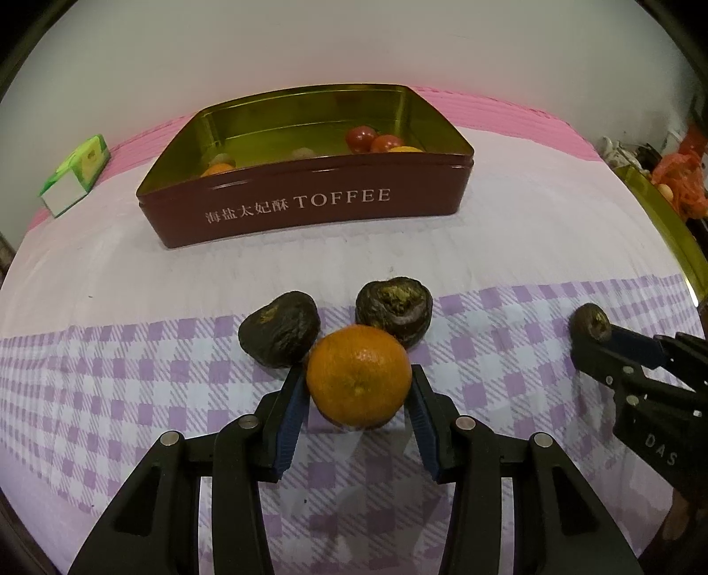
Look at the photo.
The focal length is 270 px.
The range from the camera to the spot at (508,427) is 11.2 centimeters.
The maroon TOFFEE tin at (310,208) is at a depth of 16.6 centimeters.
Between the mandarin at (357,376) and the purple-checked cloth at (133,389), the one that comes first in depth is the mandarin.
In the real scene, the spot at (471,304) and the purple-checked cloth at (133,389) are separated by 20.8 centimeters, point to point.
